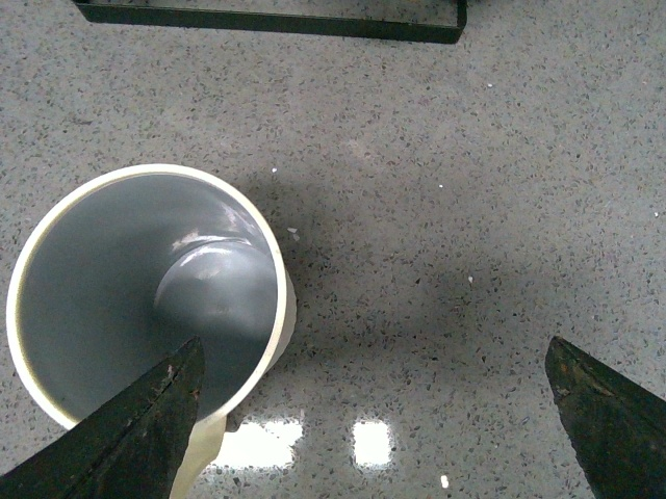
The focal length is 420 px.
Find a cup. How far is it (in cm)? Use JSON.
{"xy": [145, 303], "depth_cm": 20.1}
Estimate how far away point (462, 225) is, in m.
0.23
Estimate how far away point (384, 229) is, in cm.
22.5
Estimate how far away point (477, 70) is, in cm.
24.7
